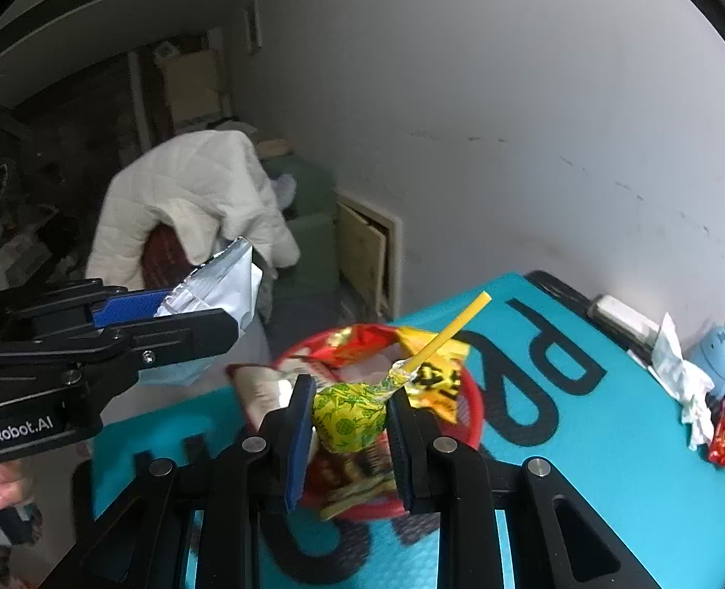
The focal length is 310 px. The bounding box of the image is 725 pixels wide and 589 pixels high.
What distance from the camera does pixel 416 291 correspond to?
3.008 feet

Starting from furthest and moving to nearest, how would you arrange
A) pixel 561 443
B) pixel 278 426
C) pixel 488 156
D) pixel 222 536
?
pixel 488 156
pixel 561 443
pixel 278 426
pixel 222 536

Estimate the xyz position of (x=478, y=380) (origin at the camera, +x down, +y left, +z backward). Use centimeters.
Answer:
(8.9, -12.3, -30.6)

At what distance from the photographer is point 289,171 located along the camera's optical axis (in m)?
1.113

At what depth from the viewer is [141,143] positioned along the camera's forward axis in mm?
2379

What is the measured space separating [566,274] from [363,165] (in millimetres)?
694

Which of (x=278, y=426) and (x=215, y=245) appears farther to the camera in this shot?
(x=215, y=245)

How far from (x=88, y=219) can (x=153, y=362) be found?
3795 mm

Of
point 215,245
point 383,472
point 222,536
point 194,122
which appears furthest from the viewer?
point 194,122

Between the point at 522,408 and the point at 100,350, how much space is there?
32.9 cm

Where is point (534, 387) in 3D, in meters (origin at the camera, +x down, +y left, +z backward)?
(0.098, -0.186, -0.290)

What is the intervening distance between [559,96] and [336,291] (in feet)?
3.393

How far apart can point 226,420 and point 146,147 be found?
11.317 ft

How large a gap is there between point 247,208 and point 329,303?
2.392 ft

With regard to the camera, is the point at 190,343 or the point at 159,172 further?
the point at 159,172

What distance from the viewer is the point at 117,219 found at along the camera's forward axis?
1.971ft

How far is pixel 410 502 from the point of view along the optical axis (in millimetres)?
64

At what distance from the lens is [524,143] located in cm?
44.7

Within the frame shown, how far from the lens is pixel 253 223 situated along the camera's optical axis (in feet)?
1.915

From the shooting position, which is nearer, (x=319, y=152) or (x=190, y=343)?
(x=190, y=343)

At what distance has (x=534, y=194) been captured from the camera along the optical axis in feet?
1.544

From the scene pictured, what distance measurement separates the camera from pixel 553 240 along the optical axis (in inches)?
18.43

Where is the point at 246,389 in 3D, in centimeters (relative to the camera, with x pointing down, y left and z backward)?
(6.5, 7.9, -19.9)
